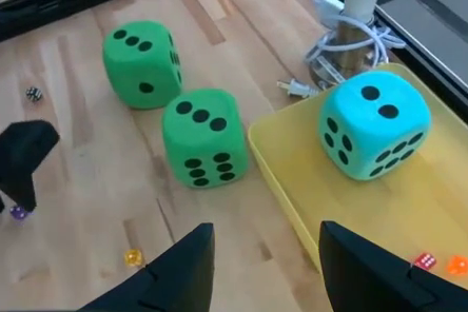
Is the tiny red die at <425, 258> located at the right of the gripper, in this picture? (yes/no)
yes
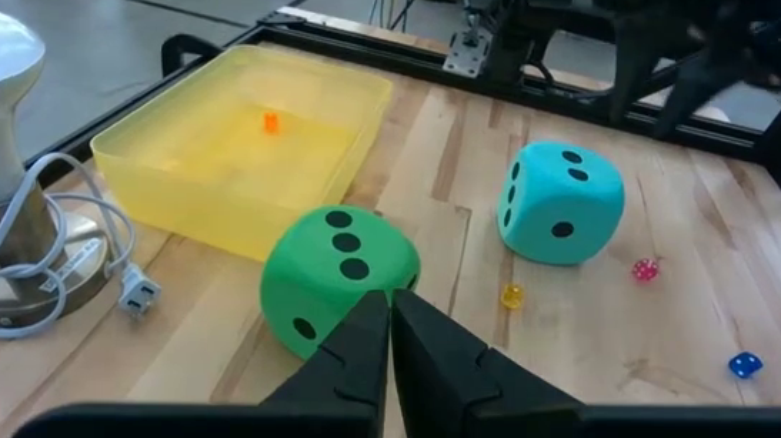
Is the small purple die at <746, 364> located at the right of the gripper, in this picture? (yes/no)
yes
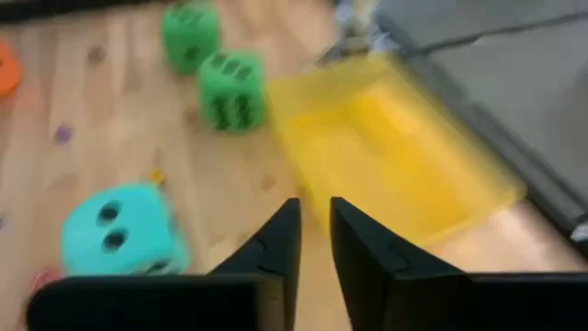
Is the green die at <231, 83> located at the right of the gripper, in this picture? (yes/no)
no
